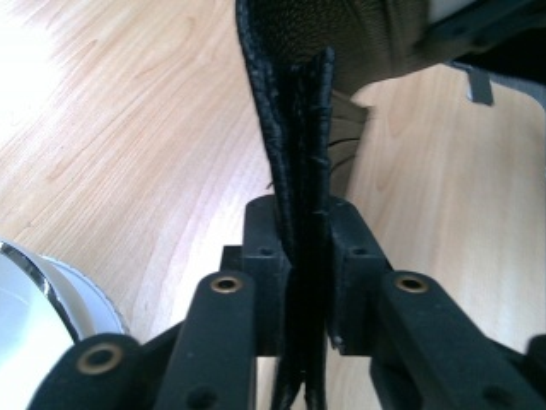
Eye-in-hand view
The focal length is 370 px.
From the lens, the surface at (168, 207) is about 25.9 cm away.
Relative to the camera, the surface at (272, 99) sits at a depth of 7.9 cm.
The surface at (222, 45) has a depth from the camera of 34.9 cm.
Measured in 3D, the distance from the surface at (96, 151) to the surface at (168, 207) is 7.4 cm.
The camera sees the surface at (96, 151) at a depth of 27.3 cm.
